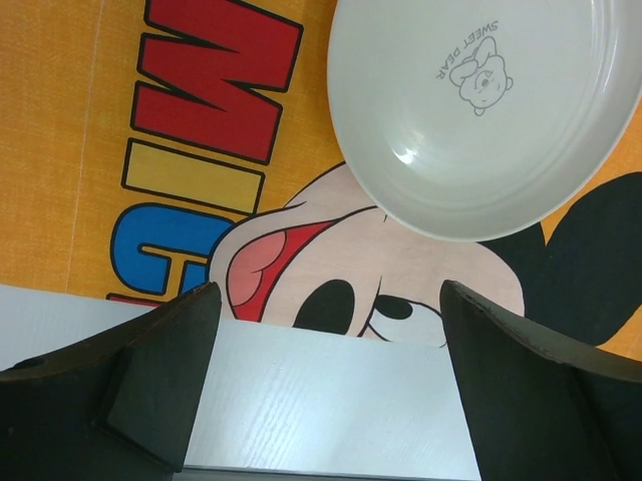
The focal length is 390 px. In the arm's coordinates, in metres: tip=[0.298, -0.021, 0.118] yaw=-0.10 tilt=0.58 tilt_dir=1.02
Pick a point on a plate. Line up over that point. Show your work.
Plate: pixel (477, 110)
Where the gripper would land: (286, 218)
Error right in the picture ≈ 0.120 m
Error up in the picture ≈ 0.061 m
Picture right, in the arm's axes = (cos(yaw), sin(yaw)) = (cos(-0.10), sin(-0.10)) = (0.995, -0.100)
Picture up, in the arm's axes = (-sin(yaw), cos(yaw)) = (0.100, 0.995)
Move = error right × picture right + error up × picture up = 0.120 × (0.995, -0.100) + 0.061 × (0.100, 0.995) = (0.126, 0.049) m
Target = tip + move = (0.298, -0.021) + (0.126, 0.049) = (0.424, 0.028) m
Length of the move = √(0.126² + 0.049²) = 0.135 m
Lined up before the move (within 0.02 m)? 0.135 ≥ 0.02, so no
